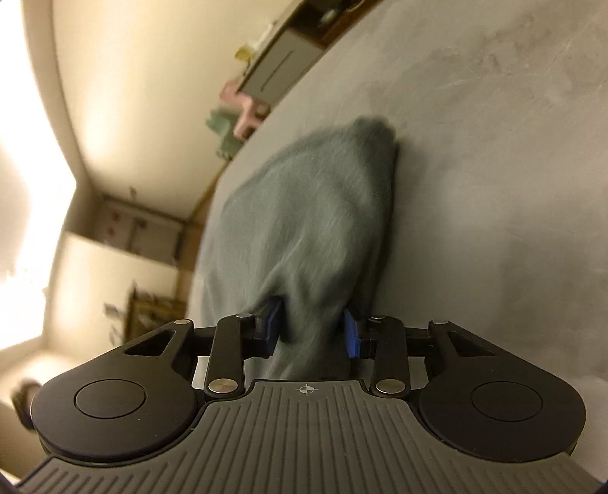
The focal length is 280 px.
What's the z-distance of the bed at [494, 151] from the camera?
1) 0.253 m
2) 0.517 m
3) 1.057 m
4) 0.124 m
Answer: 4) 0.124 m
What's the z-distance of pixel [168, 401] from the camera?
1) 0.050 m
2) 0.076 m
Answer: 1) 0.050 m
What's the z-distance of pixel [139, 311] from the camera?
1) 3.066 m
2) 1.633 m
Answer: 1) 3.066 m
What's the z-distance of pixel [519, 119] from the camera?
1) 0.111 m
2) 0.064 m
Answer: 1) 0.111 m
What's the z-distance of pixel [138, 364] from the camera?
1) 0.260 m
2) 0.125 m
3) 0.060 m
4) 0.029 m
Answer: 3) 0.060 m
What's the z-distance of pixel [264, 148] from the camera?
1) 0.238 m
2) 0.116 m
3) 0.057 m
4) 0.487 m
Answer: 4) 0.487 m
